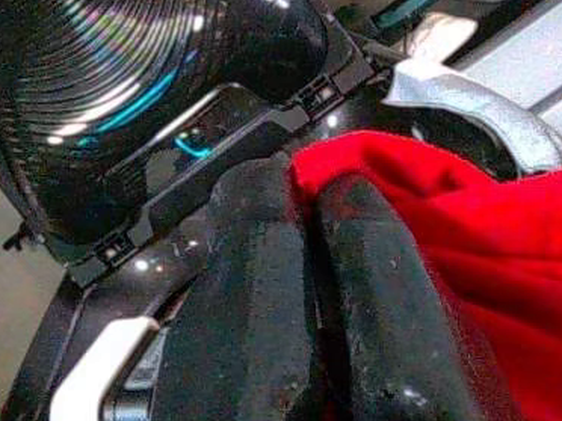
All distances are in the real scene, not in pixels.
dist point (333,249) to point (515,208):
4.8 cm.
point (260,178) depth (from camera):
8.7 cm.
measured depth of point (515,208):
11.0 cm.
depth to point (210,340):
6.2 cm.
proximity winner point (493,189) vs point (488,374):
Point (488,374).
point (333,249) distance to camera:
7.7 cm.
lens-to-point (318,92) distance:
76.0 cm.
